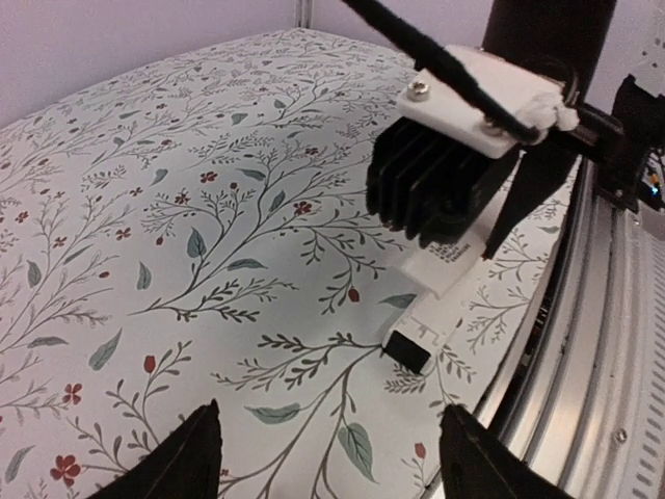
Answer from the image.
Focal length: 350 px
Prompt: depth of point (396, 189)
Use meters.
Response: Point (396, 189) has a depth from the camera of 0.091 m.

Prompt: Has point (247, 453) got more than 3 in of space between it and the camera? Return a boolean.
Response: true

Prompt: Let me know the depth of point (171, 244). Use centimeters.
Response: Measured from the camera, point (171, 244) is 24.4 cm away.

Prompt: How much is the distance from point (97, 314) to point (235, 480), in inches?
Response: The direct distance between point (97, 314) and point (235, 480) works out to 5.5 in.

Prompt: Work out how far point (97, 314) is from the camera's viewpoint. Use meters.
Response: Looking through the camera, point (97, 314) is about 0.196 m away.

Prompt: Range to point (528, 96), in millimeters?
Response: The estimated depth of point (528, 96) from the camera is 91 mm.

